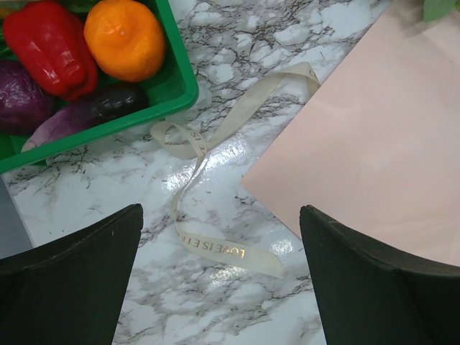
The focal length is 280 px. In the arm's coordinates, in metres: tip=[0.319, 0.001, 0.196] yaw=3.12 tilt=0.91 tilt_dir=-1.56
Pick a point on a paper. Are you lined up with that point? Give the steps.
Paper: at (368, 154)
Where the gripper would land if lowered vertically: (232, 197)
Error right in the image ≈ 0.157 m
Error up in the image ≈ 0.049 m
Image right, in the arm's axes = (cos(yaw), sin(yaw)) = (cos(3.12), sin(3.12)) = (-1.000, 0.022)
Image up, in the arm's axes = (-sin(yaw), cos(yaw)) = (-0.022, -1.000)
Move = error right × image right + error up × image up = 0.157 × (-1.000, 0.022) + 0.049 × (-0.022, -1.000) = (-0.158, -0.046) m
Target = tip + move = (0.319, 0.001) + (-0.158, -0.046) = (0.161, -0.045) m
Distance to move = √((-0.158)² + (-0.046)²) = 0.165 m
Lined up (within 0.02 m)? 0.165 ≥ 0.02, so no
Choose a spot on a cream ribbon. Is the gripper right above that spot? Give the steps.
Cream ribbon: at (221, 251)
Where the gripper would land if lowered vertically: (232, 197)
Error right in the image ≈ -0.014 m
Error up in the image ≈ -0.062 m
Image right, in the arm's axes = (cos(yaw), sin(yaw)) = (cos(3.12), sin(3.12)) = (-1.000, 0.022)
Image up, in the arm's axes = (-sin(yaw), cos(yaw)) = (-0.022, -1.000)
Move = error right × image right + error up × image up = -0.014 × (-1.000, 0.022) + (-0.062) × (-0.022, -1.000) = (0.015, 0.062) m
Target = tip + move = (0.319, 0.001) + (0.015, 0.062) = (0.334, 0.063) m
Distance to move = √(0.015² + 0.062²) = 0.064 m
Lined up (within 0.02 m)? 0.064 ≥ 0.02, so no
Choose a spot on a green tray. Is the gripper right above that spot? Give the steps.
Green tray: at (171, 90)
Where the gripper would land if lowered vertically: (232, 197)
Error right in the image ≈ -0.070 m
Error up in the image ≈ 0.125 m
Image right, in the arm's axes = (cos(yaw), sin(yaw)) = (cos(3.12), sin(3.12)) = (-1.000, 0.022)
Image up, in the arm's axes = (-sin(yaw), cos(yaw)) = (-0.022, -1.000)
Move = error right × image right + error up × image up = -0.070 × (-1.000, 0.022) + 0.125 × (-0.022, -1.000) = (0.067, -0.127) m
Target = tip + move = (0.319, 0.001) + (0.067, -0.127) = (0.386, -0.126) m
Distance to move = √(0.067² + (-0.127)²) = 0.144 m
Lined up (within 0.02 m)? 0.144 ≥ 0.02, so no
